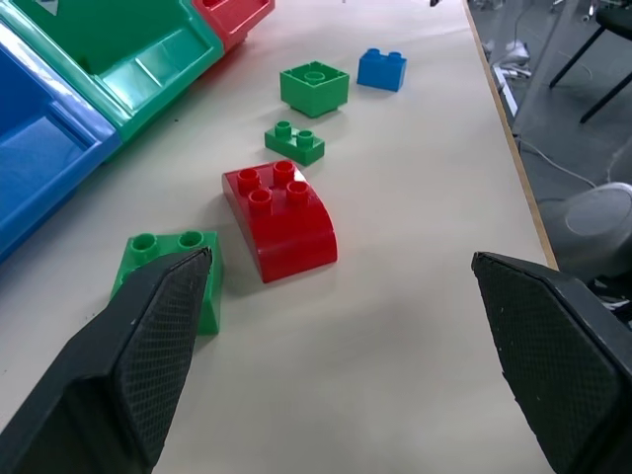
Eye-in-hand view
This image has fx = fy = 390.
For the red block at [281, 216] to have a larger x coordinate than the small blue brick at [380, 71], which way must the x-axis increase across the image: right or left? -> left
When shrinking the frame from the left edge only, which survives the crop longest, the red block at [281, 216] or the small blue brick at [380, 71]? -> the small blue brick
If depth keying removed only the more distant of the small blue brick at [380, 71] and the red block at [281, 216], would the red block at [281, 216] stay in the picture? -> yes
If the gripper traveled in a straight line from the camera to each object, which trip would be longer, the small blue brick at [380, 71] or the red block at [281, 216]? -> the small blue brick
